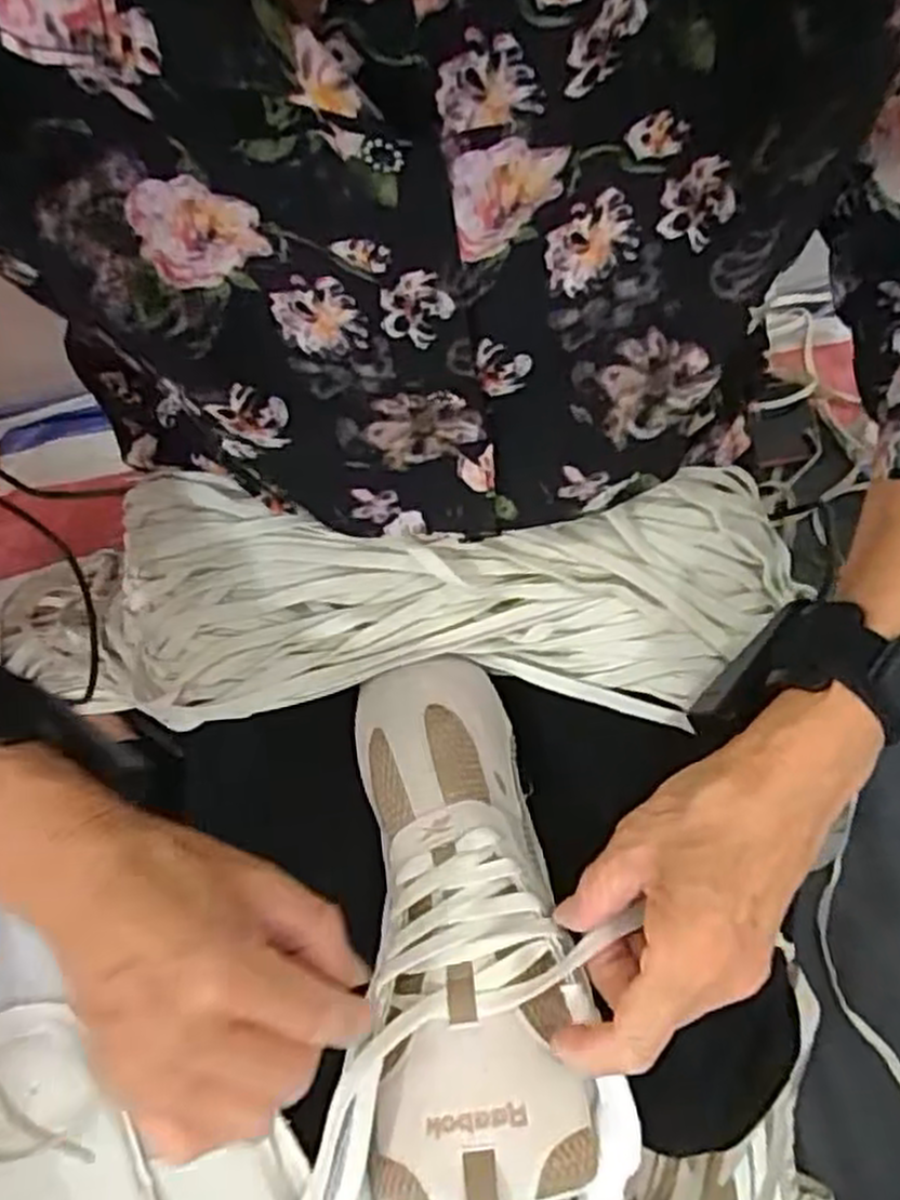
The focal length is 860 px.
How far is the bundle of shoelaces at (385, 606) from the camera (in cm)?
42.6
